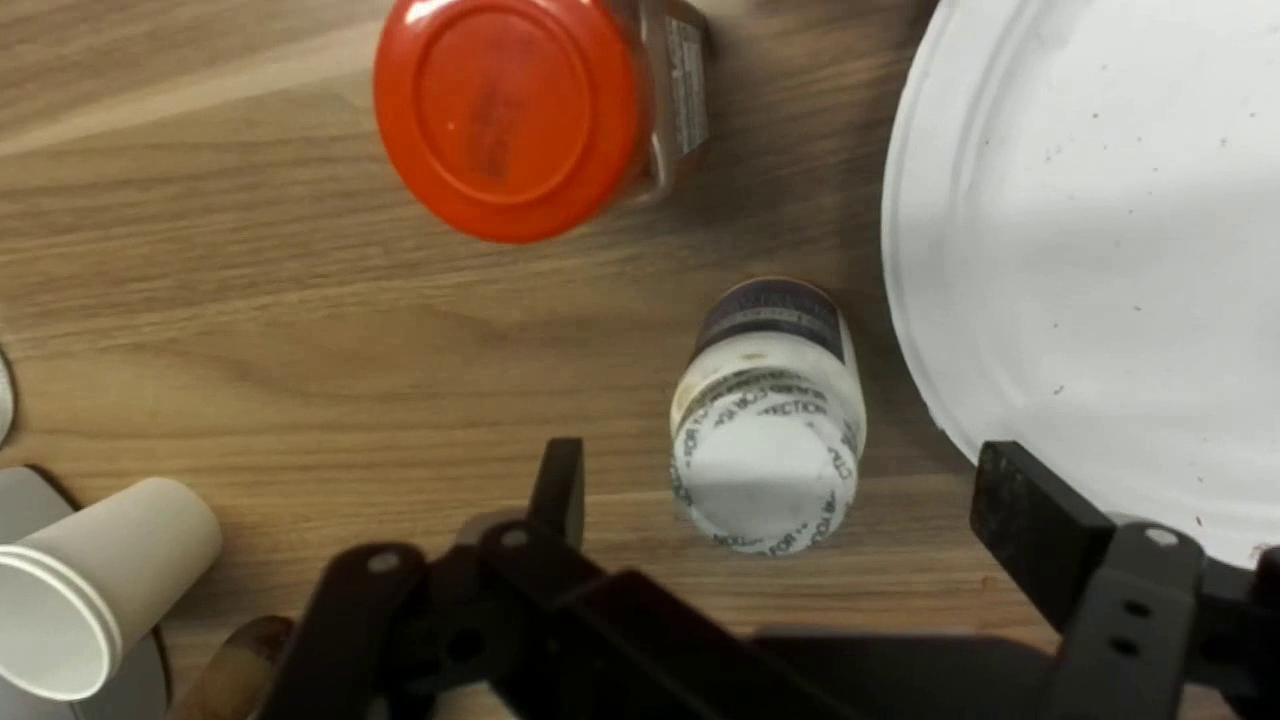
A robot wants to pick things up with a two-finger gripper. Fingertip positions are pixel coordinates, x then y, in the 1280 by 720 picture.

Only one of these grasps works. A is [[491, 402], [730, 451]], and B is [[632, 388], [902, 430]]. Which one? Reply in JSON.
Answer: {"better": "B", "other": "finger_hits_object"}

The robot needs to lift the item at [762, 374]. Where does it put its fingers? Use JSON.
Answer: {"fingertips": [[635, 391], [899, 428]]}

